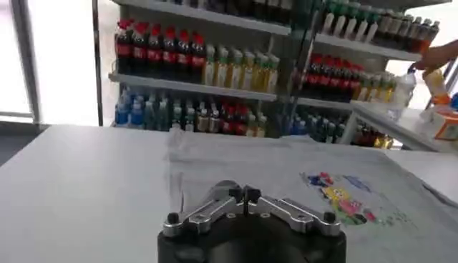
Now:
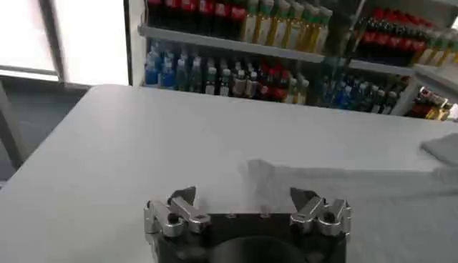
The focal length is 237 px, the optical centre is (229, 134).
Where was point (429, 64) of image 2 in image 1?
[365, 100]
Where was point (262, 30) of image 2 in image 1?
[220, 75]
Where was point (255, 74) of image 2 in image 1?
[216, 112]
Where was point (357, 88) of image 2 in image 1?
[310, 122]
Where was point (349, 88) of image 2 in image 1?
[303, 122]
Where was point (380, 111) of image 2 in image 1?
[333, 141]
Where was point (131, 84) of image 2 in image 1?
[101, 125]
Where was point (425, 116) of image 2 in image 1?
[372, 145]
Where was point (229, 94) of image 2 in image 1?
[194, 131]
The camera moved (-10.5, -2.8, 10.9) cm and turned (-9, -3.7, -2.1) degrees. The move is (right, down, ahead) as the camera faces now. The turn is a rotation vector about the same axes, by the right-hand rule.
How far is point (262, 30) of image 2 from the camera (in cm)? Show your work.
In image 1: (220, 75)
Lens distortion: small
With the camera's turn undone = (220, 75) rotated by (9, 3.7, 2.1) degrees = (238, 33)
Shift in x = 238 − 262 = -24 px
Pixels from centre = 238 − 229 = 9 px
Depth = (focal length × move right − pixels from centre × move ahead) ÷ shift = (237 × (-10.5) − 9 × 10.9) ÷ (-24) = (-2488.5 − 98.1) ÷ (-24) = -2586.6 ÷ (-24) = 107.8 cm
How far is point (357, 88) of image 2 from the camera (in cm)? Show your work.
In image 1: (310, 122)
Lens distortion: small
With the camera's turn undone = (310, 122) rotated by (9, 3.7, 2.1) degrees = (330, 87)
Shift in x = 330 − 357 = -27 px
Pixels from centre = 330 − 229 = 101 px
Depth = (focal length × move right − pixels from centre × move ahead) ÷ shift = (237 × (-10.5) − 101 × 10.9) ÷ (-27) = (-2488.5 − 1100.9) ÷ (-27) = -3589.4 ÷ (-27) = 132.9 cm
